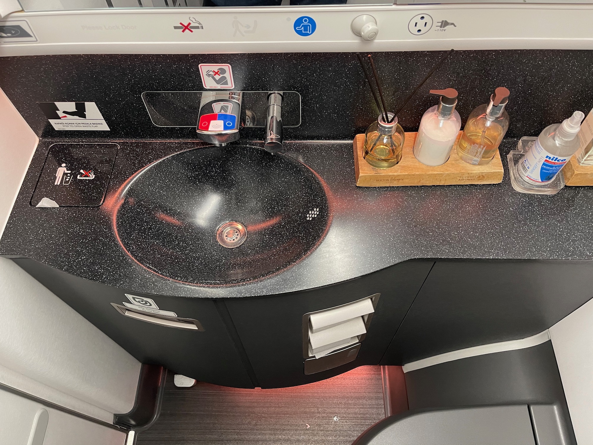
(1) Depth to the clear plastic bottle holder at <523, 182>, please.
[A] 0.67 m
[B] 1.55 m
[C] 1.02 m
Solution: C
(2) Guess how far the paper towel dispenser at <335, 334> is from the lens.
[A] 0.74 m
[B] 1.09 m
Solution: B
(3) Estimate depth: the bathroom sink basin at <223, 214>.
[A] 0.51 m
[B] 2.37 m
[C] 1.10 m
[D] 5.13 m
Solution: C
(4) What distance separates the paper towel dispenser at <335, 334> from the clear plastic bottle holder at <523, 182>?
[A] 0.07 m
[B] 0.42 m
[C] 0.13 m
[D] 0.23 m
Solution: B
